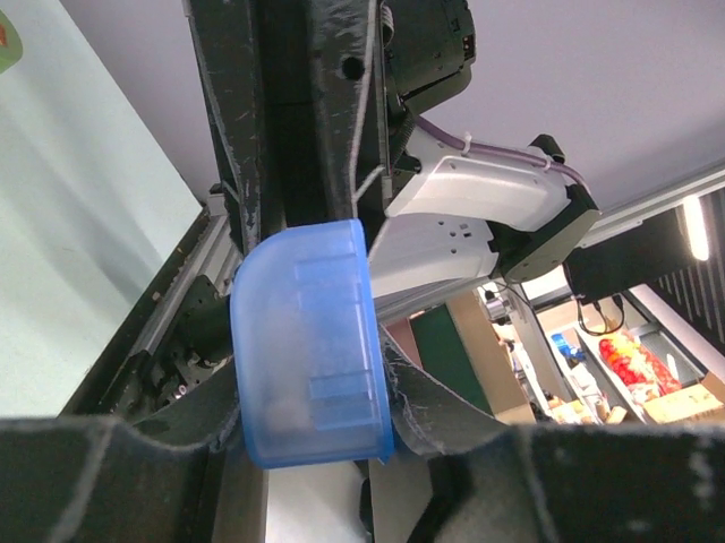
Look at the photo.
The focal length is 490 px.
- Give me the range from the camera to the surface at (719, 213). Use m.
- About 2.789 metres from the camera.
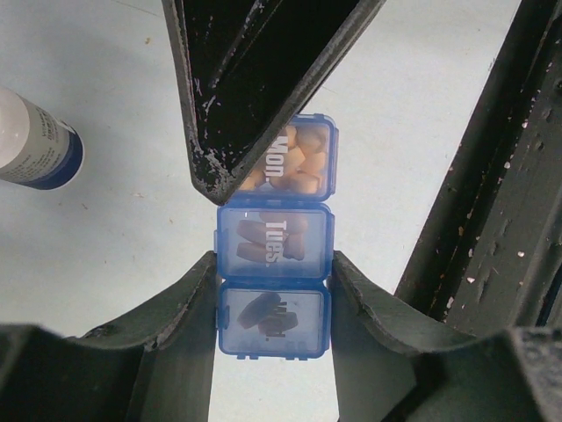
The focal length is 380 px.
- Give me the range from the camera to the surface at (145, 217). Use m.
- About 0.262 metres from the camera.
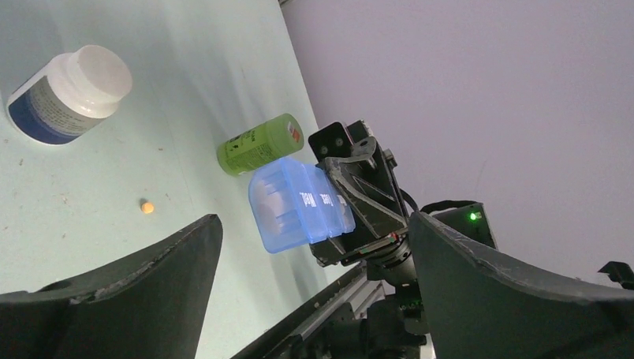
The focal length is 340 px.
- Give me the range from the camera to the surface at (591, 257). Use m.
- About 0.636 metres from the camera.
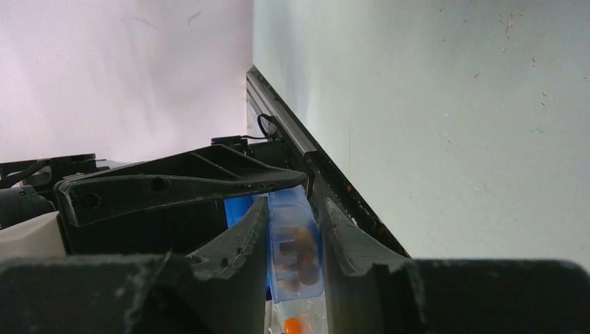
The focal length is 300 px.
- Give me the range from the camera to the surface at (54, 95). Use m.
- About 0.603 metres from the camera.
